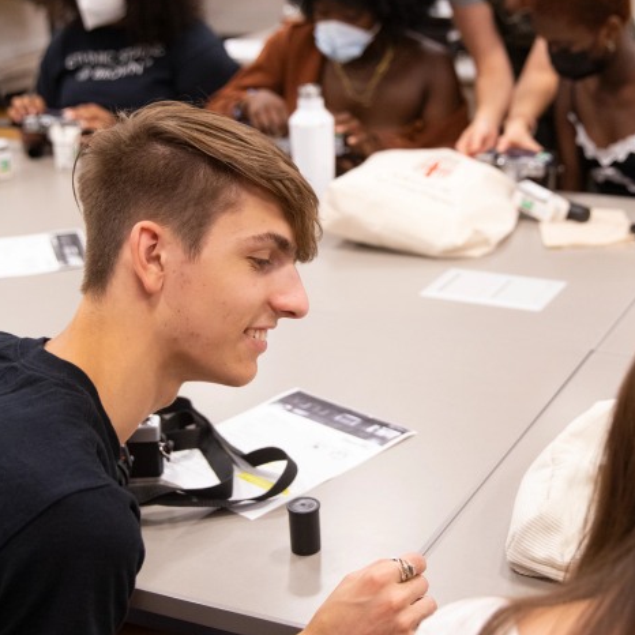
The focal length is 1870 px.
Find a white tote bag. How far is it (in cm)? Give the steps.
Position in the image: (421, 203)
Edges: (323, 200), (515, 207)
Size in pixels = sqrt((515 - 323)^2 + (207 - 200)^2) = 192 px
Physical size ≈ 32.6 cm
Distance from the camera = focal length * physical size / size in pixels = 1870 * 32.6 / 192 = 317.5 cm
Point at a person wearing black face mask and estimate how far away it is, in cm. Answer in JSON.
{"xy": [608, 85], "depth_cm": 340.0}
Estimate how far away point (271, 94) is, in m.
3.678
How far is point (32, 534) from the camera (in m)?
2.053
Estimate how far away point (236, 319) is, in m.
2.243
